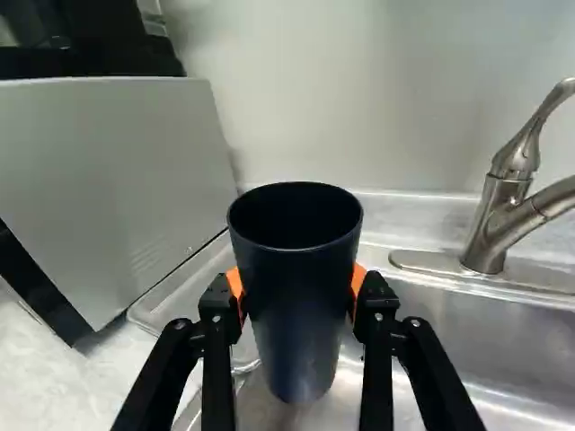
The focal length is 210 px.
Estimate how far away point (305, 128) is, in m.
0.446
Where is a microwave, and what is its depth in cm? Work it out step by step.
Pixel: (108, 179)
Endpoints: (119, 77), (119, 313)
Size in the image = 313 - 77 = 236 px
Physical size ~ 32.1 cm
Distance = focal length * physical size / size in the image = 210 * 32.1 / 236 = 28.6 cm
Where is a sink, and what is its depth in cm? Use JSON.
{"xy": [466, 340], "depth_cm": 34.1}
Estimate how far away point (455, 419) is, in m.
0.076
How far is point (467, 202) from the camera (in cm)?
37.7
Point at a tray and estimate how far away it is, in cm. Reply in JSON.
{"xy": [193, 292], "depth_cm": 37.2}
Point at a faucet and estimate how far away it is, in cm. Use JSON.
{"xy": [493, 221], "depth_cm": 28.1}
